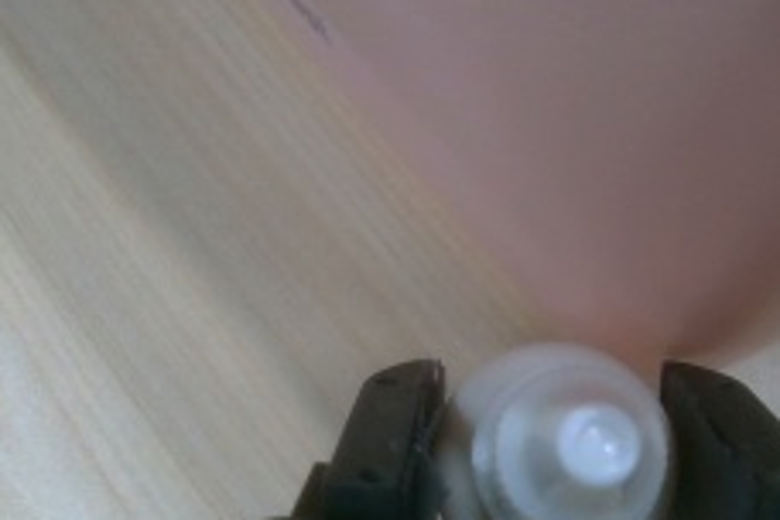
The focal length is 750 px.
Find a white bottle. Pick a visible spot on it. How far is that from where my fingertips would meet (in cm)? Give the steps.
Where the fingertips would meet: at (537, 412), depth ≈ 11.2 cm
White bottle: at (552, 453), depth ≈ 8.0 cm
Ahead = object depth - fingertip depth = 8.0 - 11.2 = -3.2 cm
Right of the fingertips ≈ -0.1 cm
Down from the fingertips ≈ 0.2 cm
Distance = √(ahead² + right² + down²) = √((-3.2)² + (-0.1)² + 0.2²) = 3.2 cm
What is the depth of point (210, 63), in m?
0.15
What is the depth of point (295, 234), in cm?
14.8
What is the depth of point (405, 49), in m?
0.14
